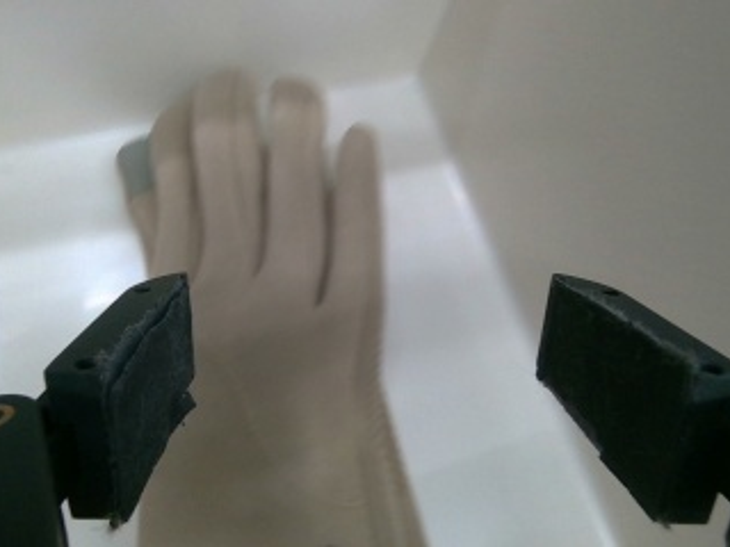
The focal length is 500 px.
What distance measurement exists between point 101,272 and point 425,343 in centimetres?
15.7

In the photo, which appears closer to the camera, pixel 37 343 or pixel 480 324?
pixel 37 343

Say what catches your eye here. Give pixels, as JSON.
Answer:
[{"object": "beige rubber glove", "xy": [277, 283]}]

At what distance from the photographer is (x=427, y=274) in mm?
253

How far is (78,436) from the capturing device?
0.06 meters

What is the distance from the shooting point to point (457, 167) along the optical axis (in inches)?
10.90

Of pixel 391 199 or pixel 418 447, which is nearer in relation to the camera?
pixel 418 447

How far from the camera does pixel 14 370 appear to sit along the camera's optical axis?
201 millimetres

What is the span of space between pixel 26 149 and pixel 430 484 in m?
0.25

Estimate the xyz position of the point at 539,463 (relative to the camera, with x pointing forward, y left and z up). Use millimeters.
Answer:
(233, -79, -87)

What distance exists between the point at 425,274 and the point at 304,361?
7.6cm

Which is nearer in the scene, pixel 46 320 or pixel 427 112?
pixel 46 320

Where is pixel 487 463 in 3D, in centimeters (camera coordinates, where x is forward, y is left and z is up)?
(22.9, -5.5, -8.6)

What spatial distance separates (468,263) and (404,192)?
1.97 inches

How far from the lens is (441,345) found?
9.56 inches

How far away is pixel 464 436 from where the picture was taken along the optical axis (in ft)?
0.76

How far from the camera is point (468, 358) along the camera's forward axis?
0.24 m

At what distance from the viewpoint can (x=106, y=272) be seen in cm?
22.1
